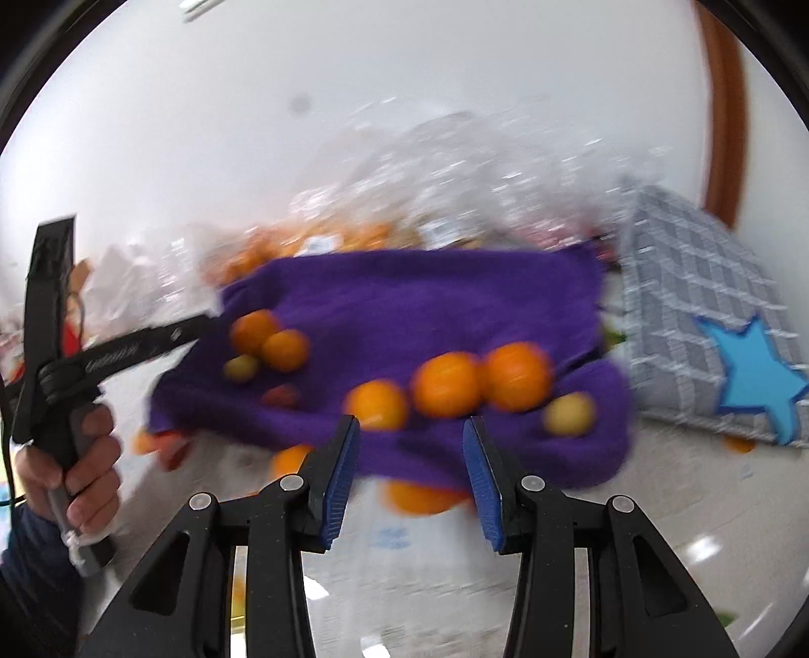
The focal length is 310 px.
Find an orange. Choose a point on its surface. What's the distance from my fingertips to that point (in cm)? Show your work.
Where the fingertips would meet: pixel (411, 430), depth ~ 12.9 cm
Orange: pixel (445, 384), depth ~ 17.5 cm
Forward = object depth - fingertip depth = 17.5 - 12.9 = 4.6 cm
Right of the fingertips ~ 1.9 cm
Down from the fingertips ~ -1.4 cm
Straight-line distance = sqrt(forward**2 + right**2 + down**2) = sqrt(4.6**2 + 1.9**2 + (-1.4)**2) = 5.2 cm
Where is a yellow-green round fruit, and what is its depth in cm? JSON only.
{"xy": [571, 414], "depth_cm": 15.4}
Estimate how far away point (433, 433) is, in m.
0.18
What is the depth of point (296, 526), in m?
0.06
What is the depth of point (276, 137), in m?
0.37
